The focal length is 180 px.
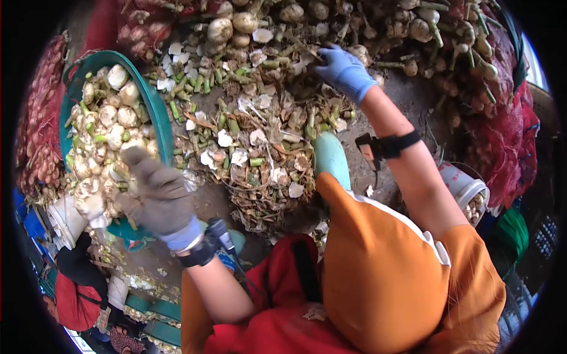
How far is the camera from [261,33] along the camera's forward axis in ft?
0.990

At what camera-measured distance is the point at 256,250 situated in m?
0.630

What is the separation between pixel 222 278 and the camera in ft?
0.839

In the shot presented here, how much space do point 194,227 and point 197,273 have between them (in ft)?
0.281

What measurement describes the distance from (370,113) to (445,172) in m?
0.380

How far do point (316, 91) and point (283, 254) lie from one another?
1.281 ft

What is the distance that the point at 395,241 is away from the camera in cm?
14.7

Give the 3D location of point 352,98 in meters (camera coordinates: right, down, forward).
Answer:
(0.107, -0.136, 0.271)

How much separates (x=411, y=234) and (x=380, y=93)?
0.743 feet

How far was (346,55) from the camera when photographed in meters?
0.263

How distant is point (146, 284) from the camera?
2.508 ft

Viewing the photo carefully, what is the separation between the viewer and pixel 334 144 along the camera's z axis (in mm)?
437

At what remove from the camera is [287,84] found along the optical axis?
1.216 ft

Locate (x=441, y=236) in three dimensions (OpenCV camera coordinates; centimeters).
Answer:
(18.2, 6.9, 15.0)

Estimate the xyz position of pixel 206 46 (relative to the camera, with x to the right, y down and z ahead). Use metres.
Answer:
(-0.182, -0.292, 0.290)

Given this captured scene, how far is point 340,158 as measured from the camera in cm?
45.2

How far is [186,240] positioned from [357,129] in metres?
0.468
